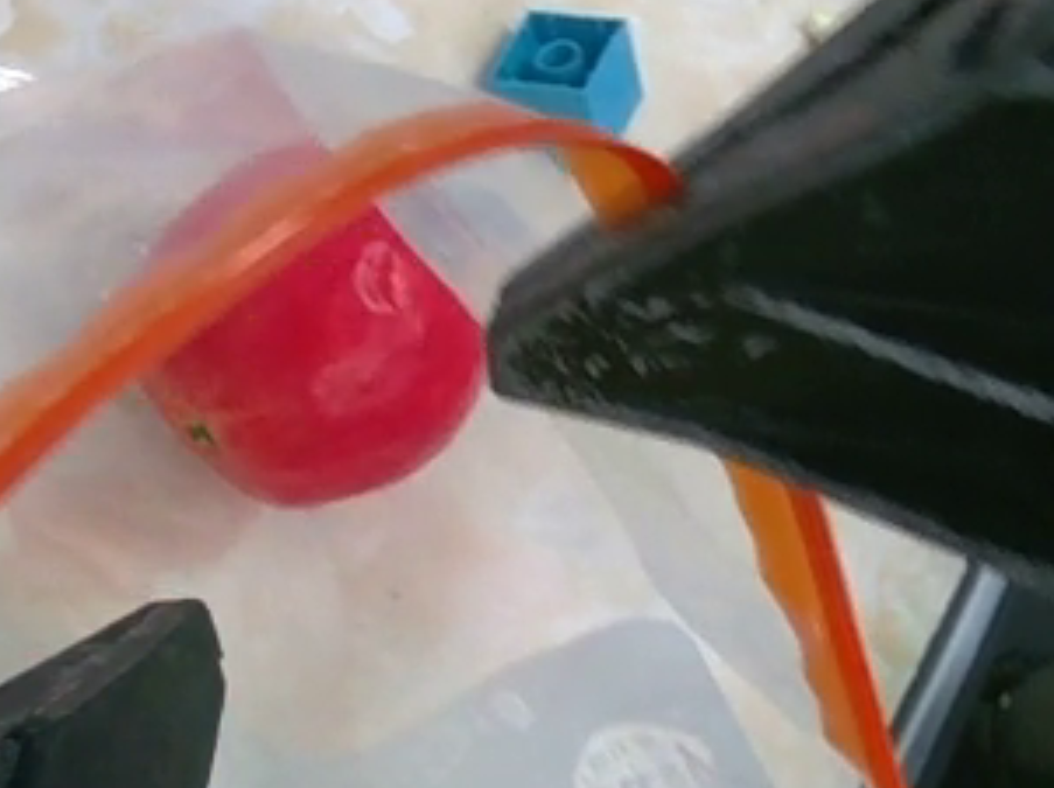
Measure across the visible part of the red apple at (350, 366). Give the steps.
Physical size: about 6.2 cm
Opposite edges: (222, 470), (448, 288)
Apparent size = sqrt((448 - 222)^2 + (470 - 288)^2) = 290 px
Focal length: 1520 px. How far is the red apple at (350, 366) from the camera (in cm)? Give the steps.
Distance from the camera = focal length * physical size / apparent size = 1520 * 6.2 / 290 = 32.5 cm
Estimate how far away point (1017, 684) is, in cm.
45.2
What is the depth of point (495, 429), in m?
0.409
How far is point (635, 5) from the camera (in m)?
0.481
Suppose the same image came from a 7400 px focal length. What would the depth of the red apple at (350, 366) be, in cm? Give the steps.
Distance from the camera = focal length * physical size / apparent size = 7400 * 6.2 / 290 = 158.2 cm
